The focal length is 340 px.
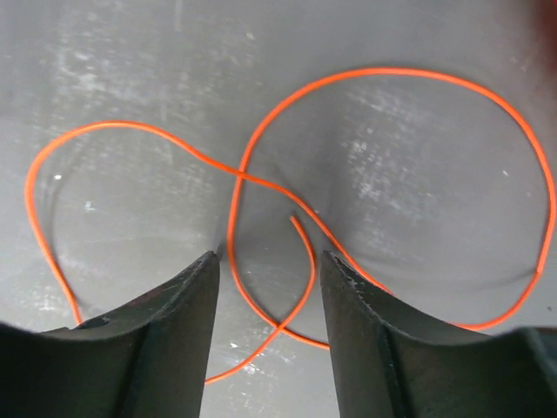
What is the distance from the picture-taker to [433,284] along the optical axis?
0.16m

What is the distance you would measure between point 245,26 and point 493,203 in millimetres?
120

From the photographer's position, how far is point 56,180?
0.463 ft

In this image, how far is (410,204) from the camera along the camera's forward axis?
5.59 inches

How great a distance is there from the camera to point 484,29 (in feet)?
0.38

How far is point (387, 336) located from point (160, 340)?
4.6 cm

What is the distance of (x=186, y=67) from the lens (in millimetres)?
123

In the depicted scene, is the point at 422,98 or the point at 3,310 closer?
the point at 422,98

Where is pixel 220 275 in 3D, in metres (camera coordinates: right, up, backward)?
(-0.027, -0.029, -0.158)

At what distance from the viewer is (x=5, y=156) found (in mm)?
138

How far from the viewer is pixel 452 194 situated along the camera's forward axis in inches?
5.51

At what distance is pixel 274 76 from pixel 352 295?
0.08 meters

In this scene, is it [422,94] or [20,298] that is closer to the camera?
[422,94]

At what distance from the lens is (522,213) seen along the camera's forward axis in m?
0.14

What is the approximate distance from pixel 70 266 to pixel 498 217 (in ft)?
0.63

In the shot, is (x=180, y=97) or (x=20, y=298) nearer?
(x=180, y=97)

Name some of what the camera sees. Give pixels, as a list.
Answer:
- orange cable (240, 173)

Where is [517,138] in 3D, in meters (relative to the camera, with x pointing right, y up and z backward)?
(0.093, 0.028, -0.131)
